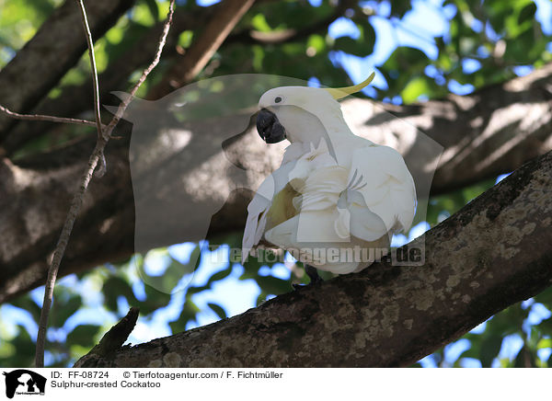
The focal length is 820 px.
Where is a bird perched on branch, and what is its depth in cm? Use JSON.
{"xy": [327, 186], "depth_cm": 115.7}
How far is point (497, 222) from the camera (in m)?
1.192
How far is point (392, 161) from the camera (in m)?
1.186
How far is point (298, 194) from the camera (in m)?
1.180
